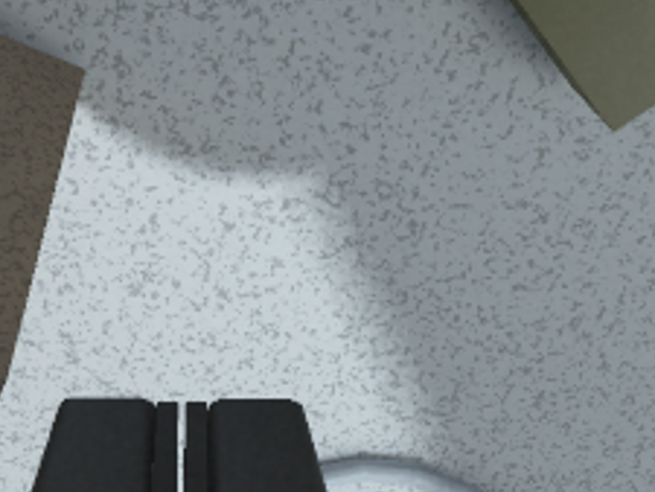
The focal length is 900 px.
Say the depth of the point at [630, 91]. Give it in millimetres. That's 152 millimetres.
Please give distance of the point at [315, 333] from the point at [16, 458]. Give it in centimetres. The distance is about 7.7 centimetres.
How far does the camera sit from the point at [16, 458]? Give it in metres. That's 0.206 metres.
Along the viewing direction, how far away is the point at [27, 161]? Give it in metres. Looks like 0.122 metres.
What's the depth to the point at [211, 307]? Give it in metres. It's 0.189 metres away.
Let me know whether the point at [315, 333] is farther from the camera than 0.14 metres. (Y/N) Y
